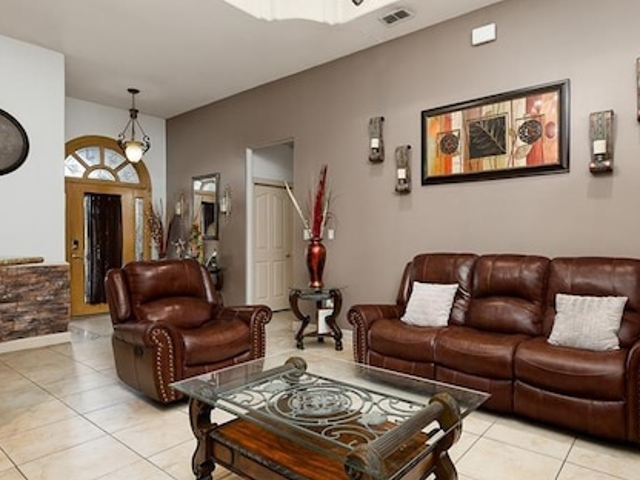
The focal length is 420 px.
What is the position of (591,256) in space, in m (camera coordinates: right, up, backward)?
(2.08, -0.13, -2.99)

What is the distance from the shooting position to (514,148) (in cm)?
340

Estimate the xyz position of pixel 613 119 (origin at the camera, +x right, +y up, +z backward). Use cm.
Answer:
(218, 89, -291)

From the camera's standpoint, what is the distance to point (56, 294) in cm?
490

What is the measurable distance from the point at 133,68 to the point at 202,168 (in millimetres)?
1718

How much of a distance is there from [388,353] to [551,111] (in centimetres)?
232

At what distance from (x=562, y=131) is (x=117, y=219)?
617 cm

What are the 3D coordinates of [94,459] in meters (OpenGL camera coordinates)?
(-1.18, -1.17, -2.31)

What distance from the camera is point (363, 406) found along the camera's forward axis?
183 centimetres

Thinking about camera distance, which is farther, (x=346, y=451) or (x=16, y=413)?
(x=16, y=413)

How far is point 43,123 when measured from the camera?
4.88 metres

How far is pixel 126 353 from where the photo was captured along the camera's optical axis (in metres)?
3.11

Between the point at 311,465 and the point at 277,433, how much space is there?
189mm

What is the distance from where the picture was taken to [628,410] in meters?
2.02

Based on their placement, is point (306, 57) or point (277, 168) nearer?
point (306, 57)

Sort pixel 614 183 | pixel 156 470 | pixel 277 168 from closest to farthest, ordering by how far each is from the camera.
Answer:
pixel 156 470 < pixel 614 183 < pixel 277 168

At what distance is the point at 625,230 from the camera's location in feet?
9.46

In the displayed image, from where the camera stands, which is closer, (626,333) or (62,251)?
(626,333)

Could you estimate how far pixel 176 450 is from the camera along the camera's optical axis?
92.8 inches

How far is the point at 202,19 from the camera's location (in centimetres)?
407

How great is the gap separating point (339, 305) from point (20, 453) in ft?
9.00

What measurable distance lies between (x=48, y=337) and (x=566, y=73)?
224 inches

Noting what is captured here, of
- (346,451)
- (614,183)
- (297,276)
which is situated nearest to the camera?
(346,451)
